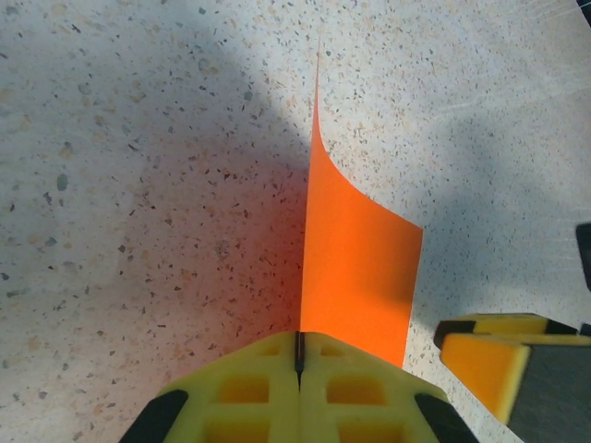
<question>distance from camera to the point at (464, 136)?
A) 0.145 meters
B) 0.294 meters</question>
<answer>B</answer>
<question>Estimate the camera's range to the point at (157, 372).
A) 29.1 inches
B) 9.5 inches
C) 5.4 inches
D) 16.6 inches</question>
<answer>C</answer>
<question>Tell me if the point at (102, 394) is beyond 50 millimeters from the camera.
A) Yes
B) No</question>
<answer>A</answer>
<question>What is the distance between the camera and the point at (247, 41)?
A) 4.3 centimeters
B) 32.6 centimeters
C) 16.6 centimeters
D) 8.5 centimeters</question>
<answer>C</answer>
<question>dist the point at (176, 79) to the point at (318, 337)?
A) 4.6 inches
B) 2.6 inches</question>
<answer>A</answer>
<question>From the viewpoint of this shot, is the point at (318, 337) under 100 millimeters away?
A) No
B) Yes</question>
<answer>B</answer>
